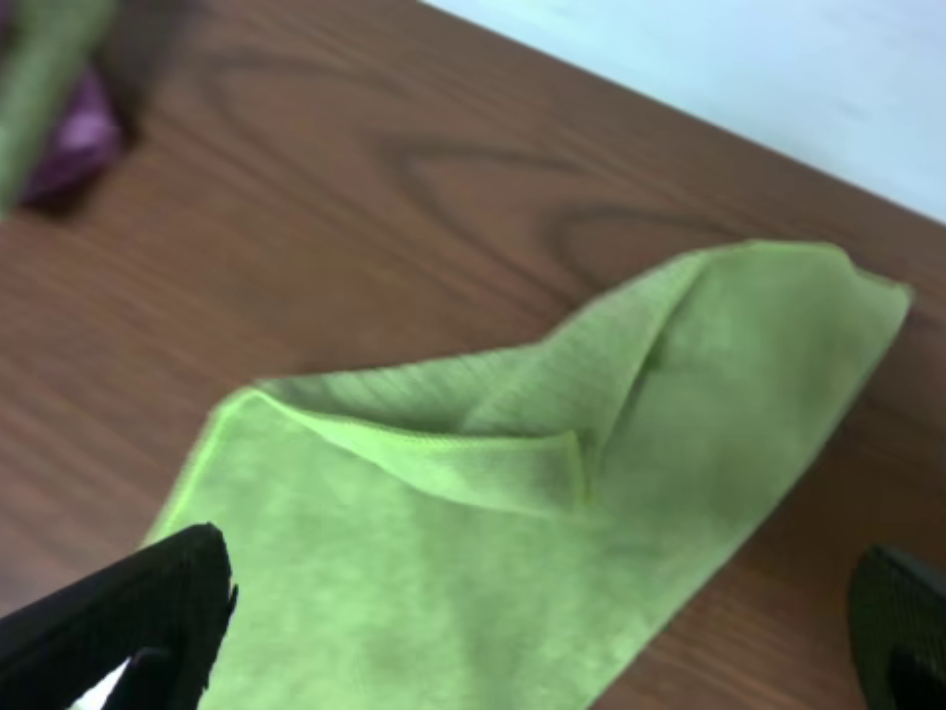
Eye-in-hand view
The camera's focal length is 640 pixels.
Query: Current distance from fingertips to the cloth at (477,509)? Measure in inches.
Result: 6.9
